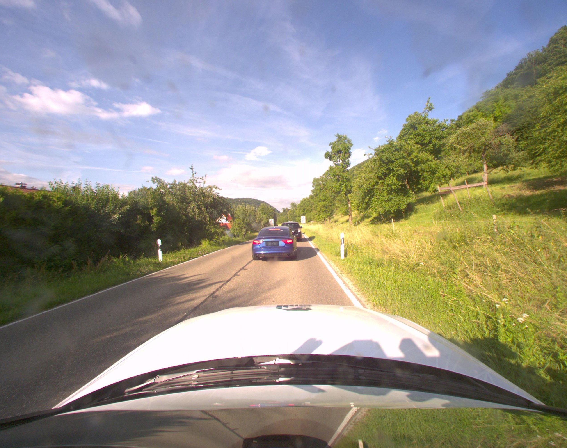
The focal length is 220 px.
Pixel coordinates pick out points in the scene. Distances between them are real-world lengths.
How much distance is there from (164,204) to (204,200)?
628 centimetres

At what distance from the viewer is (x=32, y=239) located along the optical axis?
8.41m

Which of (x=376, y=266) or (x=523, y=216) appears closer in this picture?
(x=376, y=266)

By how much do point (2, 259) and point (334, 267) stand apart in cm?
1122

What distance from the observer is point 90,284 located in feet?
19.4

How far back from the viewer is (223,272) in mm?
7053

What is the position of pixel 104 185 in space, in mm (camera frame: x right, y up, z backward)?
(-9659, 2075, -12180)

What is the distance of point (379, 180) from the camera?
17564 millimetres

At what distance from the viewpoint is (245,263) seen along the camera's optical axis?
8.39m

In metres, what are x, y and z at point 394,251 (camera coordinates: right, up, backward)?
(3.41, -0.84, -6.59)

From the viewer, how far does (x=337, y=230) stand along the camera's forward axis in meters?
17.4

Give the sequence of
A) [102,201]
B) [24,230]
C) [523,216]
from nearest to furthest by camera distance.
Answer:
[24,230] < [523,216] < [102,201]

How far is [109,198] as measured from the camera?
11044mm

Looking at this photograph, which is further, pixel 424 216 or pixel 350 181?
pixel 350 181

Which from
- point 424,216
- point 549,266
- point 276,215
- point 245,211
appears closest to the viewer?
point 549,266

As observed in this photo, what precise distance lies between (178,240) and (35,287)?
7.87 meters

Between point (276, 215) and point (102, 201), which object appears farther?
point (276, 215)

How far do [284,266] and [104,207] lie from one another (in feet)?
32.0

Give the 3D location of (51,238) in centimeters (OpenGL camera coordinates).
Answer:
(-902, -55, -887)

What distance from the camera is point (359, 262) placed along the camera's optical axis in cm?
734

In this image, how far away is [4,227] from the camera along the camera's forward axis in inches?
288

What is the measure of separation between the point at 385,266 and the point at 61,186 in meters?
14.5

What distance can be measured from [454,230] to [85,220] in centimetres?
1422
